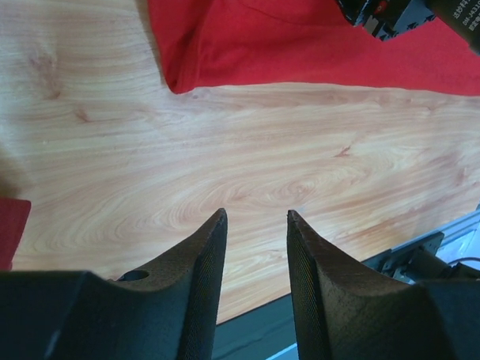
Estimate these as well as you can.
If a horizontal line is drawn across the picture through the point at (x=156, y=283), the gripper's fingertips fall above it.
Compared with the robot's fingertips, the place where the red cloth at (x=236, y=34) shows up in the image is higher.
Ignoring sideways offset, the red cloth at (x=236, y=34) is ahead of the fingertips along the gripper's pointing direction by 0.13 m.
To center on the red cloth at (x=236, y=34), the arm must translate left.
